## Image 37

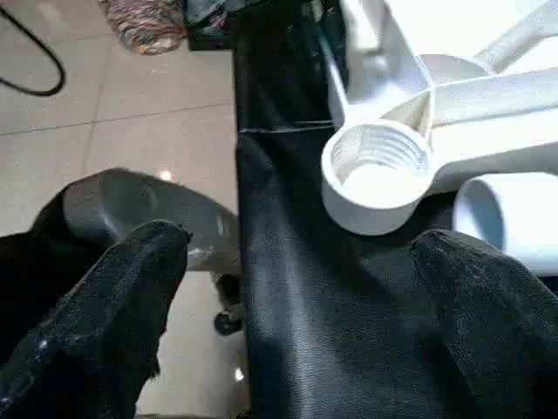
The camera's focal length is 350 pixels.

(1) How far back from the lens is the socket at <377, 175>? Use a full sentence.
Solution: Measured from the camera, the socket at <377, 175> is 0.195 meters away.
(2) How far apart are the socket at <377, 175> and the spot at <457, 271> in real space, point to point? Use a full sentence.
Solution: From the socket at <377, 175> to the spot at <457, 271> it is 0.122 meters.
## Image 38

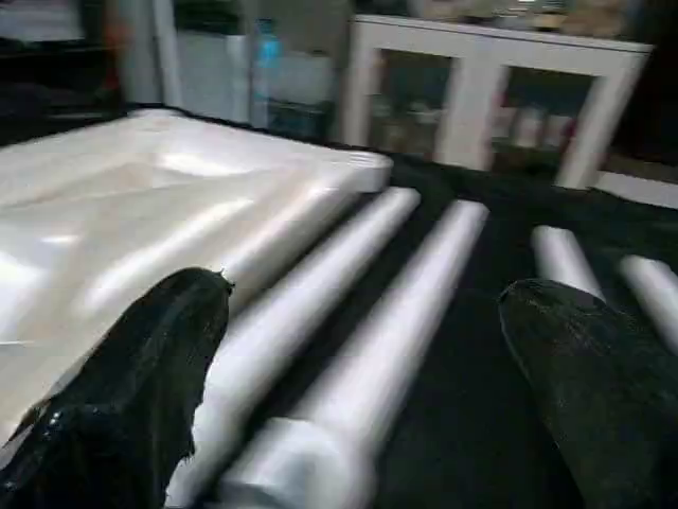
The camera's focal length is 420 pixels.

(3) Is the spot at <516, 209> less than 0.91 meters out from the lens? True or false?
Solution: True
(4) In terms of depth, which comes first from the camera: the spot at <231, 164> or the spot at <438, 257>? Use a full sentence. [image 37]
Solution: Between the spot at <231, 164> and the spot at <438, 257>, the one more in the foreground is the spot at <438, 257>.
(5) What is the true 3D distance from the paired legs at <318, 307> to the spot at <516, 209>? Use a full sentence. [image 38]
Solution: A straight line from the paired legs at <318, 307> to the spot at <516, 209> would be 0.333 meters long.
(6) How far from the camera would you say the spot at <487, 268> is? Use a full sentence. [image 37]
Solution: Measured from the camera, the spot at <487, 268> is 0.073 meters away.
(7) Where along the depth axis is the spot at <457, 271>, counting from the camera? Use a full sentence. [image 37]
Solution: In camera coordinates, the spot at <457, 271> has a depth of 0.079 meters.
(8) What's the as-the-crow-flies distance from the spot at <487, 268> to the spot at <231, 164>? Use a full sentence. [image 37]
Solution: As the crow flies, the spot at <487, 268> to the spot at <231, 164> is 1.042 meters.
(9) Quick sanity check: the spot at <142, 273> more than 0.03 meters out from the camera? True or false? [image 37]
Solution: True
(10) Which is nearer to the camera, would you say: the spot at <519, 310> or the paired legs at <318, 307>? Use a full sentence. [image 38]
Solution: The spot at <519, 310> and the paired legs at <318, 307> differ in depth, and the closer of them is the spot at <519, 310>.
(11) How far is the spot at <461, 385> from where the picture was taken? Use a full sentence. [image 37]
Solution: The spot at <461, 385> is at a depth of 0.143 meters.
